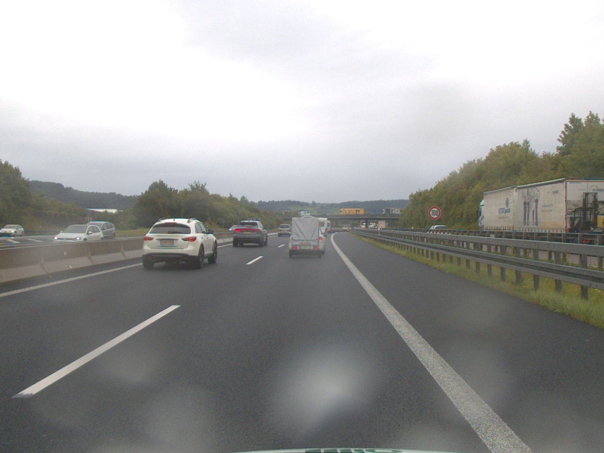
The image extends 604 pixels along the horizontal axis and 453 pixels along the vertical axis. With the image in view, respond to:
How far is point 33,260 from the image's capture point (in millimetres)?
16713

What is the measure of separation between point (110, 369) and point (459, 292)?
9301mm

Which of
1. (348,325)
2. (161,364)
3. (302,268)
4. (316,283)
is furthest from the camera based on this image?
(302,268)

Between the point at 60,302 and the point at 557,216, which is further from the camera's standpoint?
the point at 557,216

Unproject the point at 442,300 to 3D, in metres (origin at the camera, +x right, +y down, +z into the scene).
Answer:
(2.91, 1.46, 12.54)

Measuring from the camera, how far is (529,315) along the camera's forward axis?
10449mm

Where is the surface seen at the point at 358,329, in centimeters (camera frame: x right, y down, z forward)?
(83, 144, 889)

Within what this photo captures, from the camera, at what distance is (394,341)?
802 cm

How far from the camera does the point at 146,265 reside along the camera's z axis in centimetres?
1983

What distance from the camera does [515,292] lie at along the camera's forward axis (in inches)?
545

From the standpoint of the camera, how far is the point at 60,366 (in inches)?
260

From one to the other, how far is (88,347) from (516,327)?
612 cm

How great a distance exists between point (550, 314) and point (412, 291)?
3.98 meters

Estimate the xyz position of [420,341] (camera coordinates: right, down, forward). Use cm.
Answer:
(157, 146, 803)

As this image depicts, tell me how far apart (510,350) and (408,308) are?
388 centimetres

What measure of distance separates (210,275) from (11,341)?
9.87 m

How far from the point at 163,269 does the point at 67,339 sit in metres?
11.5

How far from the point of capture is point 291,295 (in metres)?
13.1

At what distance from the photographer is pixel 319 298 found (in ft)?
41.7

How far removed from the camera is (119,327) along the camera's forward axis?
9.05 meters

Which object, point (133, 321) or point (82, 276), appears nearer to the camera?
point (133, 321)

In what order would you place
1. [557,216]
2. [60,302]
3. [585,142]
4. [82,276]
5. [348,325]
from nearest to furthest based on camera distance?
[348,325] → [60,302] → [82,276] → [557,216] → [585,142]

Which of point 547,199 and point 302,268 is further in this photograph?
point 547,199
